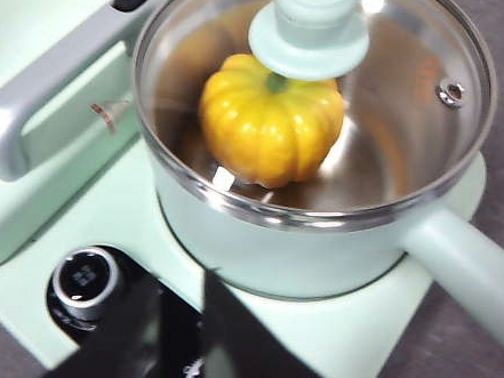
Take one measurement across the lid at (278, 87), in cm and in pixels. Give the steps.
Actual span ≈ 15.3 cm
Opposite edges: (134, 85), (493, 91)
Span in pixels = √((493 - 134)² + (91 - 85)²) = 359 px
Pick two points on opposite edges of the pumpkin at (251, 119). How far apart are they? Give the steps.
Actual span ≈ 7.4 cm
Opposite edges: (200, 104), (332, 143)
Span in pixels = √((332 - 200)² + (143 - 104)²) = 138 px
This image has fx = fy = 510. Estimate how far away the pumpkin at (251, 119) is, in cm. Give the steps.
Distance from the camera = focal length · actual span / span in pixels = 510 · 7.4 / 138 = 27.3 cm
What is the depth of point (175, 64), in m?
0.27
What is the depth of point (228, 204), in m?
0.20
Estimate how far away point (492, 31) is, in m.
0.43
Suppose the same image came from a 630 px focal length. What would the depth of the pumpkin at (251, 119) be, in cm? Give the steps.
Distance from the camera = focal length · actual span / span in pixels = 630 · 7.4 / 138 = 33.8 cm
